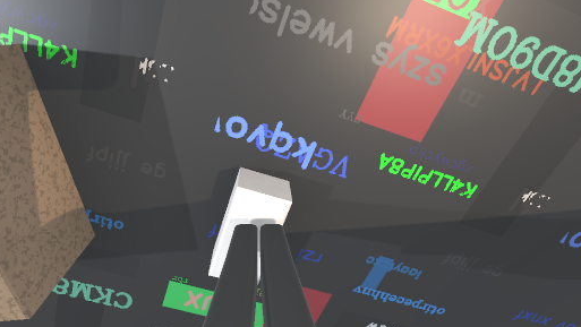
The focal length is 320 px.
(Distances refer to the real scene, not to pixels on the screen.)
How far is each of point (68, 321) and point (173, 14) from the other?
188 mm

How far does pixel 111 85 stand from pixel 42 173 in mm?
47

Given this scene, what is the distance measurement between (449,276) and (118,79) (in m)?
0.199

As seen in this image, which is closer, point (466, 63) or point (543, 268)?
point (466, 63)

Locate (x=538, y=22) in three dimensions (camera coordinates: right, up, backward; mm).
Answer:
(98, 56, -135)

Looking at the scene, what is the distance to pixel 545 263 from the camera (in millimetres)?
189

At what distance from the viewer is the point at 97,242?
16.0 cm

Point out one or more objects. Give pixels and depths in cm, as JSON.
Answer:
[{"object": "block", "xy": [251, 207], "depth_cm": 13.4}]

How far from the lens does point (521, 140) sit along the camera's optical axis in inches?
6.16

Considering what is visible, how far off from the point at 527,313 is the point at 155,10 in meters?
0.261

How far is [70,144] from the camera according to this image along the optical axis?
0.451 ft

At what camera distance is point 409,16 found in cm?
12.9

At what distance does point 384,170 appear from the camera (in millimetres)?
157

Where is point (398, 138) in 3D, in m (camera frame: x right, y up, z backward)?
(0.048, 0.012, -0.151)

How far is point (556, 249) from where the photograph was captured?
0.610 ft

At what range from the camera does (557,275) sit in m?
0.194
